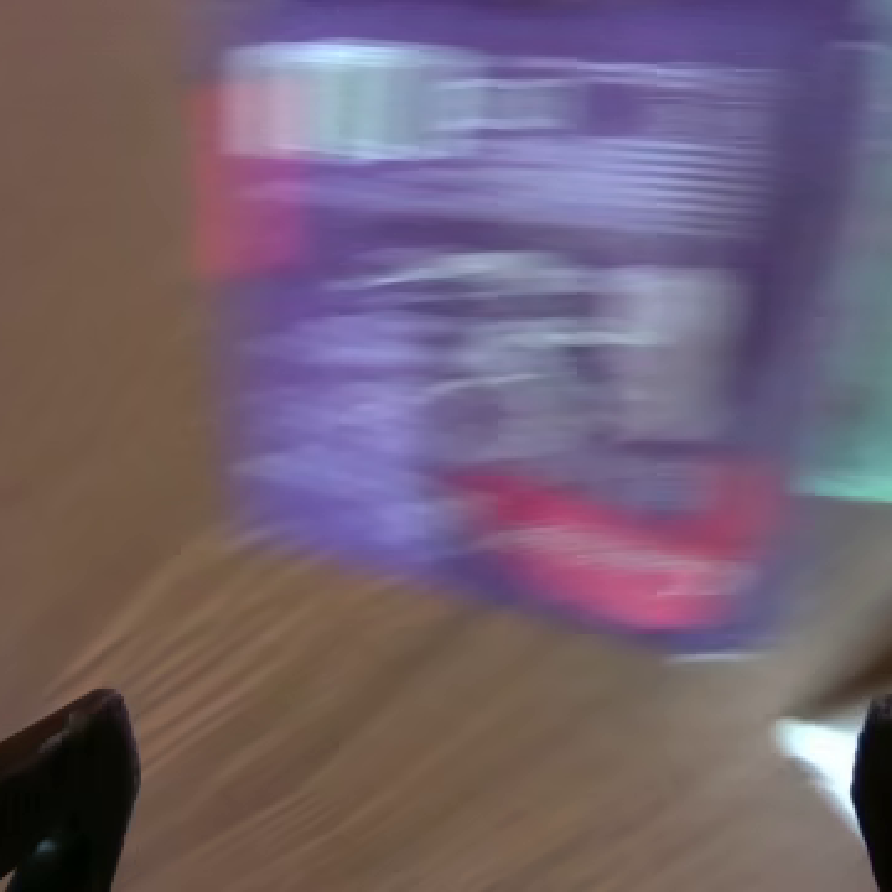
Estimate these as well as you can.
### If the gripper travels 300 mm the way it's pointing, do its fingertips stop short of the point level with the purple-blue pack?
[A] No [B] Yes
[A]

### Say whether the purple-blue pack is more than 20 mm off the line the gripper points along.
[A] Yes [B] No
[A]

